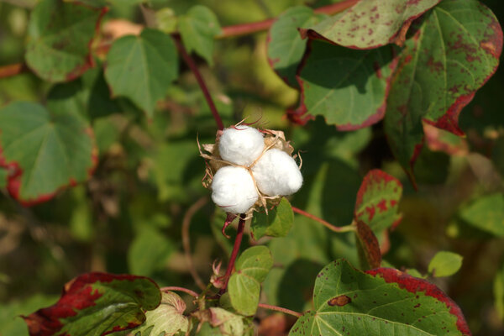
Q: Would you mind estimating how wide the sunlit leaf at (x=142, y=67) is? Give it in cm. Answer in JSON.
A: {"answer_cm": 5}
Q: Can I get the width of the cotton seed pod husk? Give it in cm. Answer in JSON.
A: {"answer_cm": 6}
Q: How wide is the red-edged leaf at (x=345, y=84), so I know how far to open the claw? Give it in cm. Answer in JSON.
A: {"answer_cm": 6}
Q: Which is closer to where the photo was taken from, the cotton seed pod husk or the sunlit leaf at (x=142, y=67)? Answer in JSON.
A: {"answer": "cotton seed pod husk"}
